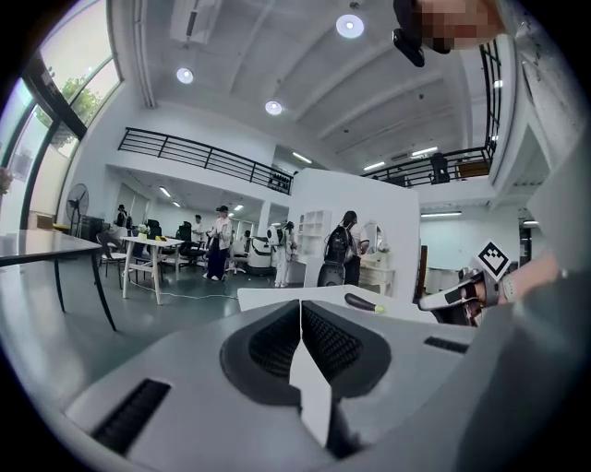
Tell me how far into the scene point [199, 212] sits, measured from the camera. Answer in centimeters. approximately 606 cm
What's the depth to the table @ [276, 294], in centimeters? approximately 56 cm
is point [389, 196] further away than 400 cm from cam no
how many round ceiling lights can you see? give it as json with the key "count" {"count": 3}
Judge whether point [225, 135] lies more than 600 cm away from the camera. no
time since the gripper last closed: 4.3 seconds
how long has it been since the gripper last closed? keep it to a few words 4.3 seconds
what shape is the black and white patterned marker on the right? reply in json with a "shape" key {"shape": "square"}
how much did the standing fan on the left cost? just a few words can't tell from the photo
